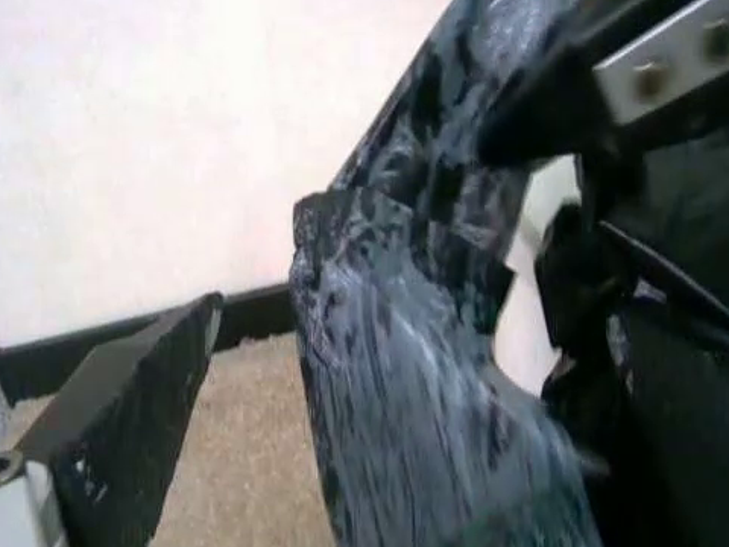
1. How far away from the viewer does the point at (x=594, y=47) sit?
around 8.6 cm
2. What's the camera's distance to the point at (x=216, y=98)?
around 49.6 cm
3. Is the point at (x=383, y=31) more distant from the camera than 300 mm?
yep
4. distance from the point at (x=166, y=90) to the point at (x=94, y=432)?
around 46.2 cm
